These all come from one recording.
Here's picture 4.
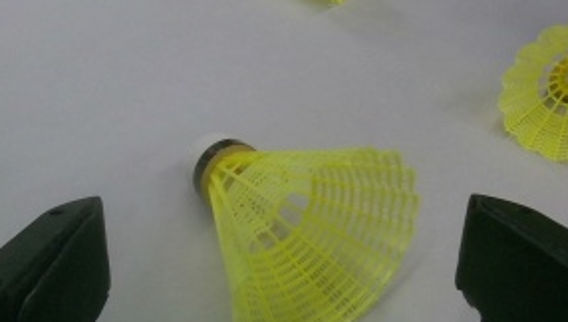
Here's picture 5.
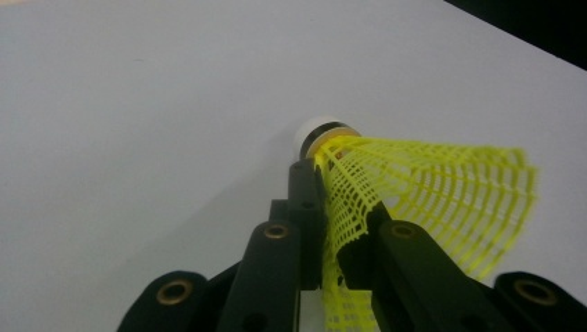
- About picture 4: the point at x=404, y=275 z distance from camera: 158 millimetres
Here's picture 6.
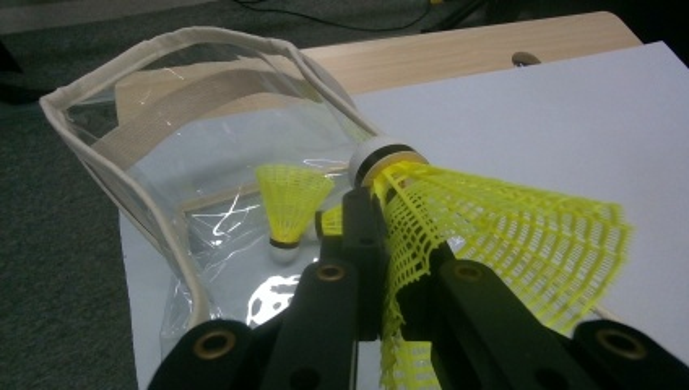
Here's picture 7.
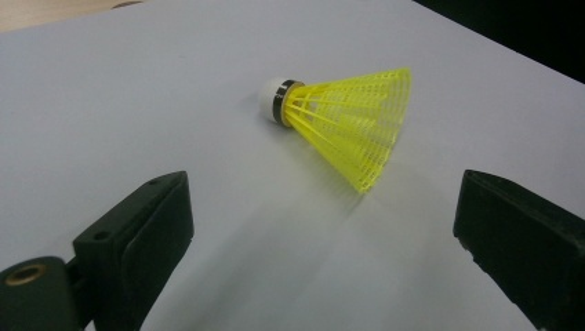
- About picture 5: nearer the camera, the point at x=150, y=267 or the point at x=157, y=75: the point at x=150, y=267
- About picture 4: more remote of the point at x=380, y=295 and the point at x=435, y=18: the point at x=435, y=18
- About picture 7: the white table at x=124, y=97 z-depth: 178 millimetres
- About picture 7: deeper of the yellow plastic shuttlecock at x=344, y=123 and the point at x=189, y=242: the yellow plastic shuttlecock at x=344, y=123
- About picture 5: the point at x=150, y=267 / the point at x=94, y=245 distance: 21 millimetres
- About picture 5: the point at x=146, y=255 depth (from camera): 105 millimetres
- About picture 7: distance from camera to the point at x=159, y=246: 74 millimetres
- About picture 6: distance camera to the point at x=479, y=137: 421 millimetres
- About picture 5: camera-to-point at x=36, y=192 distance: 110 millimetres
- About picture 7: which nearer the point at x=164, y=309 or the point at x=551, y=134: the point at x=164, y=309
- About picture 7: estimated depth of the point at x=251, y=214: 147 millimetres
